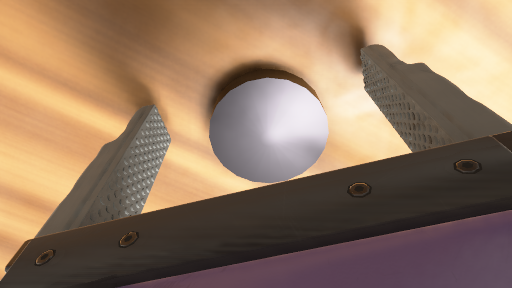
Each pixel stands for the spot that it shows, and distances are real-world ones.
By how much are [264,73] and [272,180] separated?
0.066m

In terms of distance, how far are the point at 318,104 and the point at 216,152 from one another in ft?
0.211

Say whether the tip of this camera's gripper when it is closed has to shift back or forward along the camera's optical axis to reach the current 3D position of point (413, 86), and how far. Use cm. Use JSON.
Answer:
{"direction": "back", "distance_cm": 6.4}

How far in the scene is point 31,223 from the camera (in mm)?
246

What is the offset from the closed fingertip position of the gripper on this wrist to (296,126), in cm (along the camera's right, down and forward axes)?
(2.1, 1.6, 0.4)

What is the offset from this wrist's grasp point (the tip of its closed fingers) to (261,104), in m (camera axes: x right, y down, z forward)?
(0.001, 0.004, -0.002)

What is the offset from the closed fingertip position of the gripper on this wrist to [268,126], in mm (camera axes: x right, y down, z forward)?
(5, 16, 2)

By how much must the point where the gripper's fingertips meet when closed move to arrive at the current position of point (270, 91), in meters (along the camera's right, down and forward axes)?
(0.006, -0.002, -0.005)

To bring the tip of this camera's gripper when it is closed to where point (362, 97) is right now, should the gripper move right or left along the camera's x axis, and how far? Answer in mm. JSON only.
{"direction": "right", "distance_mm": 60}

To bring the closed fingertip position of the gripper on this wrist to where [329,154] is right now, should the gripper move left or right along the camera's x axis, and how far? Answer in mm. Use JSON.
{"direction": "right", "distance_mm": 45}

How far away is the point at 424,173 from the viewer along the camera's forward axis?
0.220 feet

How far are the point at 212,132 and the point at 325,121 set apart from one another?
0.208 ft

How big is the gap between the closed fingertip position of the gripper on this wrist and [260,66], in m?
0.018

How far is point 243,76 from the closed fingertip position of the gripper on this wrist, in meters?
0.015

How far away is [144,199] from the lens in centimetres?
14.7

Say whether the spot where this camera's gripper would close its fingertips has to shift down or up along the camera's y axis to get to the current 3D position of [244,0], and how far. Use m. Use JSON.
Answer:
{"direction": "up", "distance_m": 0.047}

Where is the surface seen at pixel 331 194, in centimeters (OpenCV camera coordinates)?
(1.5, 1.0, 6.9)

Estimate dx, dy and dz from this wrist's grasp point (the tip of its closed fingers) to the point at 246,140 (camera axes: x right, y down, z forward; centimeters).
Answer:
(-0.7, 2.3, 0.8)

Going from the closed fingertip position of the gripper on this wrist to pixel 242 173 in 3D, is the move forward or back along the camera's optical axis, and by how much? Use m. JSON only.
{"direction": "forward", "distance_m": 0.022}

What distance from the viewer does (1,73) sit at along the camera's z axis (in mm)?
189
